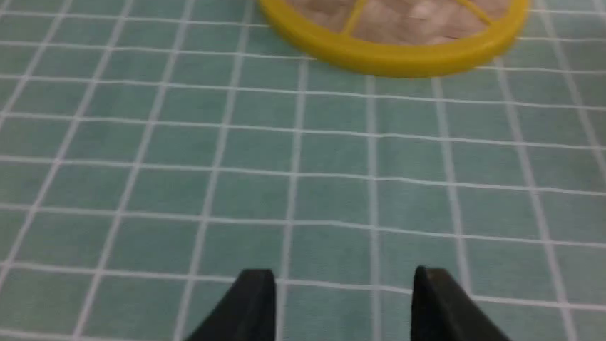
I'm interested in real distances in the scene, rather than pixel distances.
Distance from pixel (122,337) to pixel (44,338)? 38 millimetres
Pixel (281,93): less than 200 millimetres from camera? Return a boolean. false
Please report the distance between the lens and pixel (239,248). 363 millimetres
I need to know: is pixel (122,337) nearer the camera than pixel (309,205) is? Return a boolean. true
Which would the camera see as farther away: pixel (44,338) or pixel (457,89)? pixel (457,89)
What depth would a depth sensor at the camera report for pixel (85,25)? 514 millimetres
